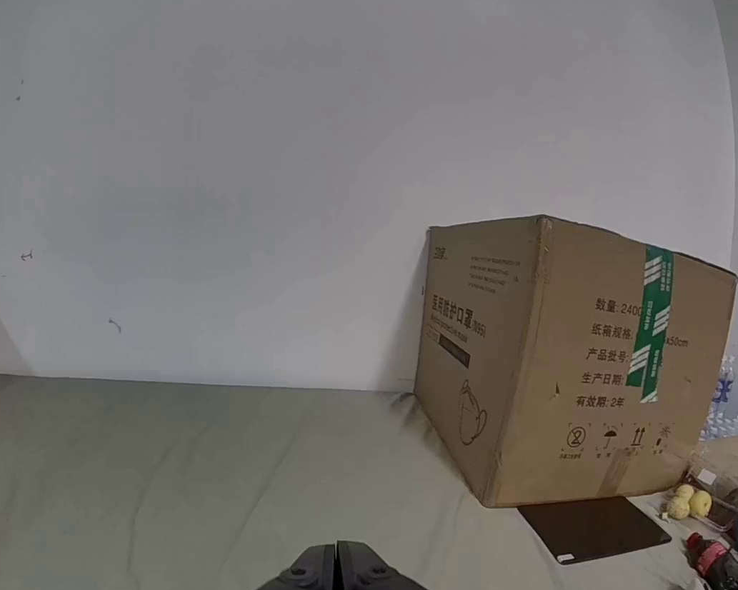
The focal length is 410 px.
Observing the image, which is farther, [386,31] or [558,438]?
[386,31]

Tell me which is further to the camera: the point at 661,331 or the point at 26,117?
the point at 26,117

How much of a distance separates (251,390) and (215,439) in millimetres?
319

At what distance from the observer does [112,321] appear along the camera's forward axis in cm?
106.4

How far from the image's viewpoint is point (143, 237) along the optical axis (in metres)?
1.057

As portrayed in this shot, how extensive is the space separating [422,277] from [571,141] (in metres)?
0.696

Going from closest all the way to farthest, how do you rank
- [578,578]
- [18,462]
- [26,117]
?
[578,578] → [18,462] → [26,117]

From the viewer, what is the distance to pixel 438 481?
0.701 meters

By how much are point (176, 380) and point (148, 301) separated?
255 mm

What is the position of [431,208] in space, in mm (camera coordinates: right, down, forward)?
(181, -254, 1172)

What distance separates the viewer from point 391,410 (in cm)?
104.7

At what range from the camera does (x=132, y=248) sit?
3.460 ft

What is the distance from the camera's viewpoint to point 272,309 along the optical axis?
1.139 meters

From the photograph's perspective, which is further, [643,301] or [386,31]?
[386,31]

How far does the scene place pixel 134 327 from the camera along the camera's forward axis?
107.8cm

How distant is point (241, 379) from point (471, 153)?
3.158ft

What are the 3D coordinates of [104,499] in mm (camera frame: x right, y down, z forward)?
(-431, 315, 504)

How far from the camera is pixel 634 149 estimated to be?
4.046 feet

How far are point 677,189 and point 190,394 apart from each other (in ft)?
6.081

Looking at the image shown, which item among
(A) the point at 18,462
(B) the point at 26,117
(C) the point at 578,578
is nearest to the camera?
(C) the point at 578,578

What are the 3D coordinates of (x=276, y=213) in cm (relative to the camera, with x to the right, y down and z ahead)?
(-25.5, -23.4, 111.1)

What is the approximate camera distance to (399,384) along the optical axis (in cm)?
122.2

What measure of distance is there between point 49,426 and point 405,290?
101.4cm
